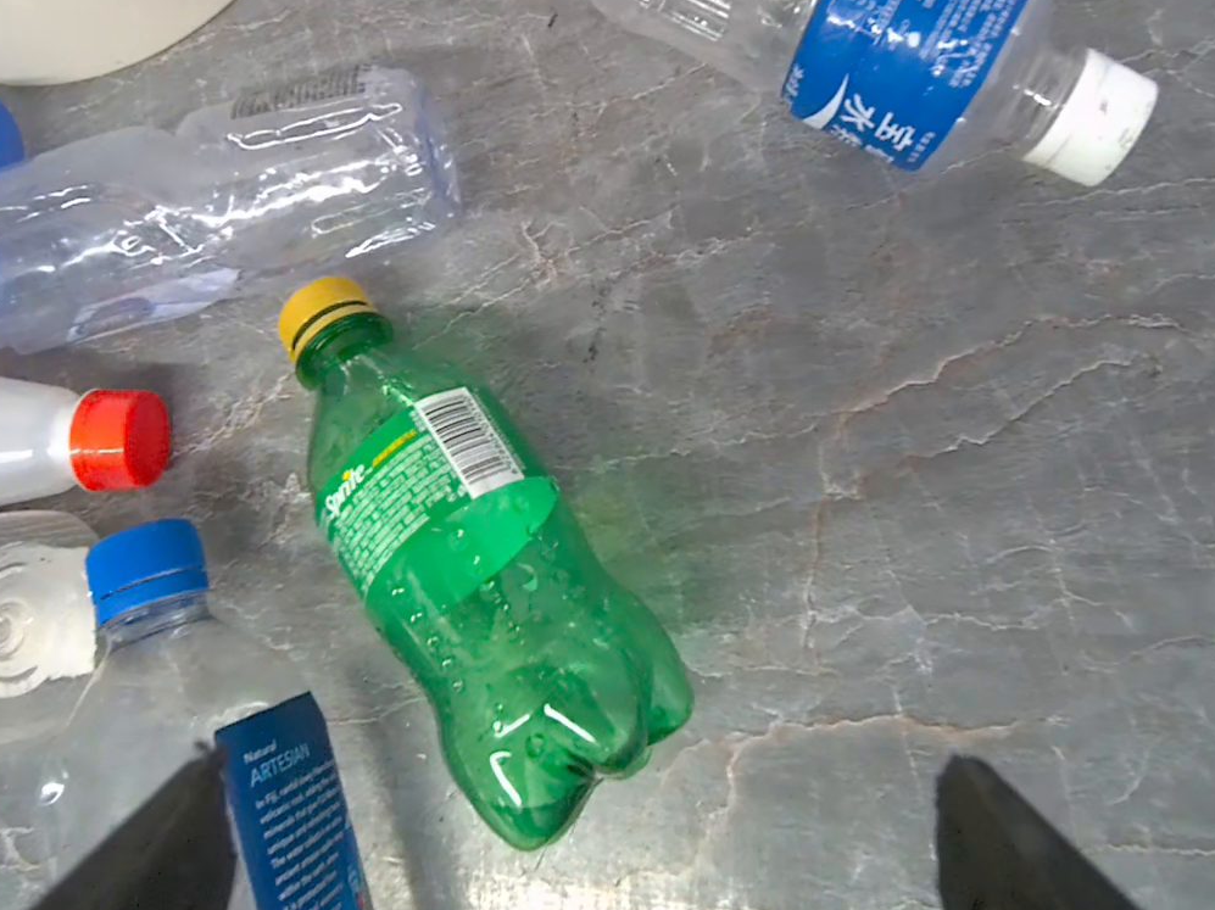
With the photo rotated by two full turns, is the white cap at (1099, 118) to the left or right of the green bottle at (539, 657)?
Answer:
Right
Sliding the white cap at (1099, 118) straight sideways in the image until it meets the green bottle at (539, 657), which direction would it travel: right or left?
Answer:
Left
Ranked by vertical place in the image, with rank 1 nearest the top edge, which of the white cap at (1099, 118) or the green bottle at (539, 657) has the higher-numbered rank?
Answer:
The green bottle
